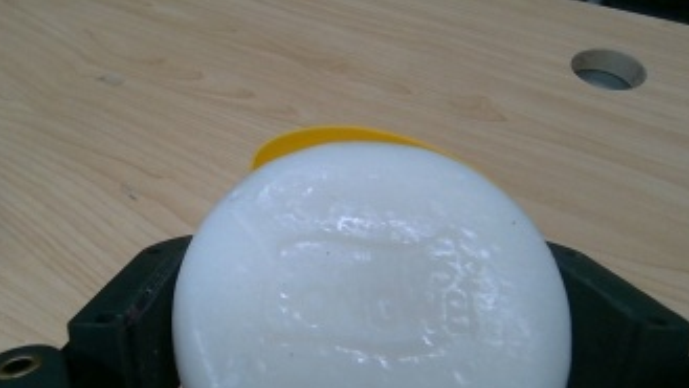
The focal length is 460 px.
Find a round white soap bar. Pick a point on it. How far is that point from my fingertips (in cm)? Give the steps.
Where the fingertips would meet: at (353, 275), depth ≈ 11.2 cm
Round white soap bar: at (371, 328), depth ≈ 6.8 cm
Forward = object depth - fingertip depth = 6.8 - 11.2 = -4.4 cm
Right of the fingertips ≈ -0.1 cm
Down from the fingertips ≈ 0.5 cm
Total distance = √(forward² + right² + down²) = √((-4.4)² + (-0.1)² + 0.5²) = 4.4 cm
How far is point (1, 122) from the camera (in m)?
0.33
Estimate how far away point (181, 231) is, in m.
0.26
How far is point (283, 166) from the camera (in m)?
0.08
